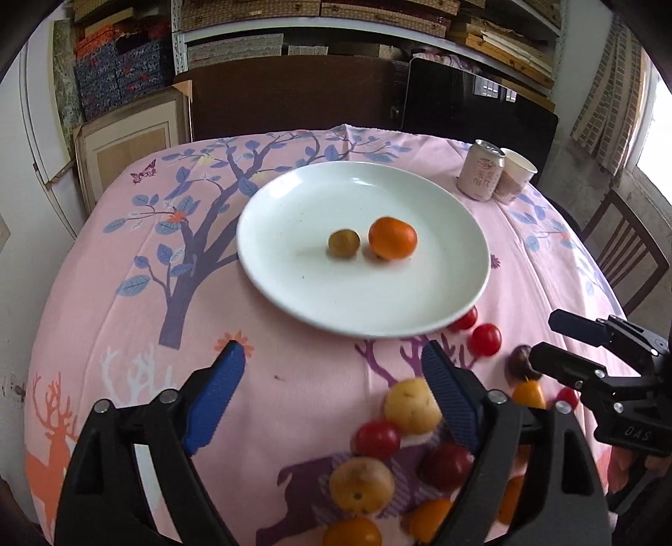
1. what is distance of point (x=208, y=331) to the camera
19.7 centimeters from the camera.
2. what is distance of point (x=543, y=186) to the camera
109.4 centimeters from the camera.
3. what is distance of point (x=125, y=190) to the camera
32.3 centimeters from the camera.
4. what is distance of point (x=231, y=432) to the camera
15.0 centimeters from the camera.
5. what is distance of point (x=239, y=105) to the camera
80.7 centimeters from the camera.
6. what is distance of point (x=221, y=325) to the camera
20.3 centimeters from the camera.
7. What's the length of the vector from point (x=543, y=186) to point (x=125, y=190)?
Approximately 184.4 centimeters.
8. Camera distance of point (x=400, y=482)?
13.5 centimeters or so.
